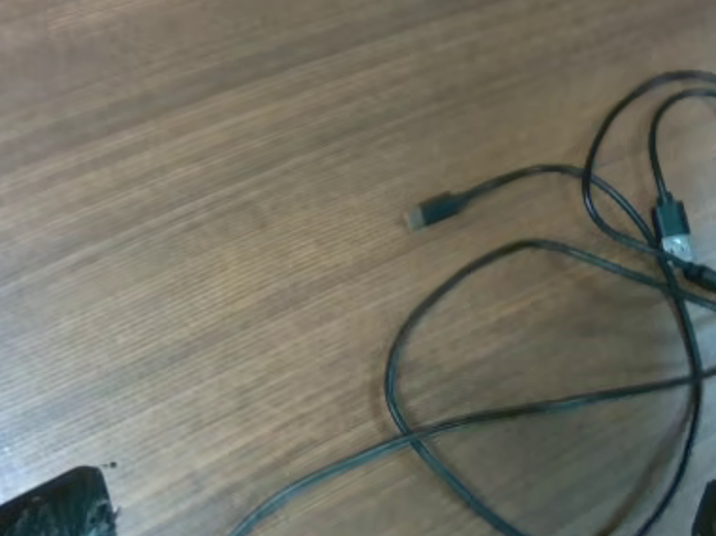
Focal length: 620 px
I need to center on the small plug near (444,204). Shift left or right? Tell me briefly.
Compared with the jaws, the small plug near (444,204) is off to the right.

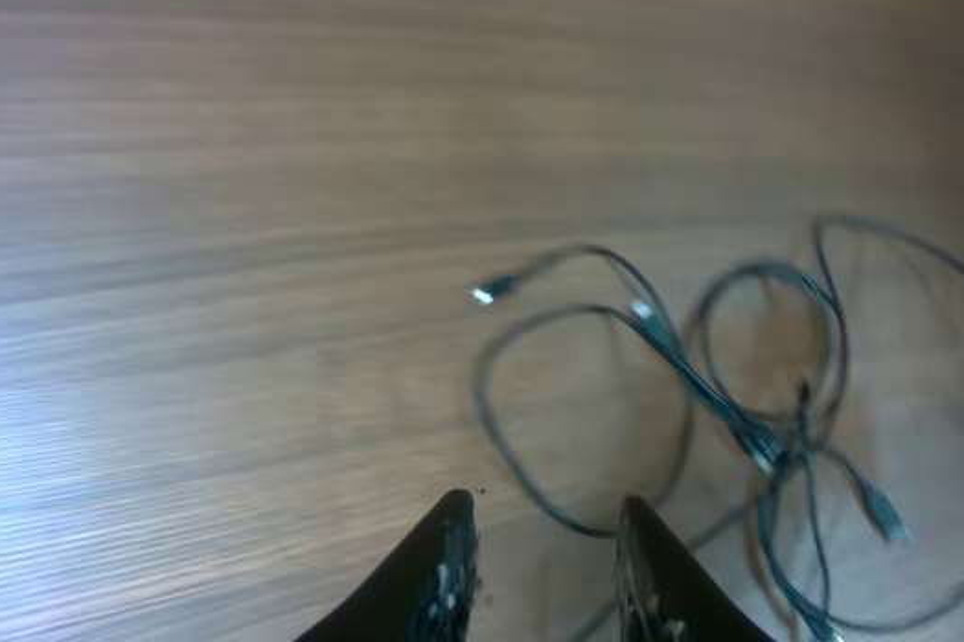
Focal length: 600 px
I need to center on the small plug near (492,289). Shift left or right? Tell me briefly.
Compared with the jaws, the small plug near (492,289) is off to the left.

